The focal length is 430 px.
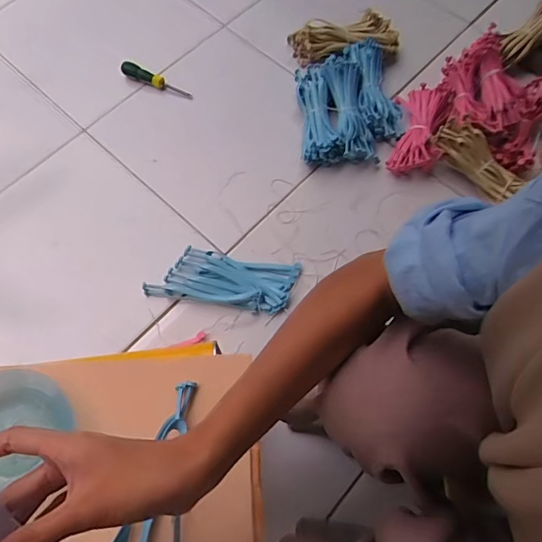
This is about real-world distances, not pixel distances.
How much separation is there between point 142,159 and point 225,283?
301mm

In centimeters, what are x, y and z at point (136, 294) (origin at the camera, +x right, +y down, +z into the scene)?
(-22.6, 3.9, 72.9)

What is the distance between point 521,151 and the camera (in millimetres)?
772

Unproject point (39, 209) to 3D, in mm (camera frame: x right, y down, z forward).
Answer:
(-406, -109, 762)

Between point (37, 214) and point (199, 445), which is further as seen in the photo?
point (37, 214)

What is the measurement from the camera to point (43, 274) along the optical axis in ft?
2.428

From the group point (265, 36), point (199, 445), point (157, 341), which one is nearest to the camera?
point (199, 445)

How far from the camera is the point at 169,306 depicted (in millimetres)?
718

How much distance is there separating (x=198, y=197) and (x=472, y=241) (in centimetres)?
59.6

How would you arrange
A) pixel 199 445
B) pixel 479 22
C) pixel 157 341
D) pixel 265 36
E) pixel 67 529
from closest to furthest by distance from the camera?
pixel 67 529 → pixel 199 445 → pixel 157 341 → pixel 479 22 → pixel 265 36

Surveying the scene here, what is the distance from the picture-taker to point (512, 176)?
75.3 centimetres

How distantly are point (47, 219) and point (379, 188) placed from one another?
59.6 cm

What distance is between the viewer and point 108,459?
0.248m

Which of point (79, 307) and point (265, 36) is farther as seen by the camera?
point (265, 36)

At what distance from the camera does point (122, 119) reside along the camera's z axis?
0.866 meters

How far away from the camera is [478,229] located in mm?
281

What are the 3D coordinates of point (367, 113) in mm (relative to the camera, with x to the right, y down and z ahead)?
(179, -291, 802)

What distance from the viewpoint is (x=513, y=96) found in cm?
79.8

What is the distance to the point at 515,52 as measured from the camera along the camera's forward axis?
2.788ft

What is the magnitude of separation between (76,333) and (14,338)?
0.327 ft

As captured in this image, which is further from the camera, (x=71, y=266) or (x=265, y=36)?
(x=265, y=36)

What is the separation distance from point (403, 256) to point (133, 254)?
55.8cm

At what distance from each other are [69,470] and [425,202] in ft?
2.329
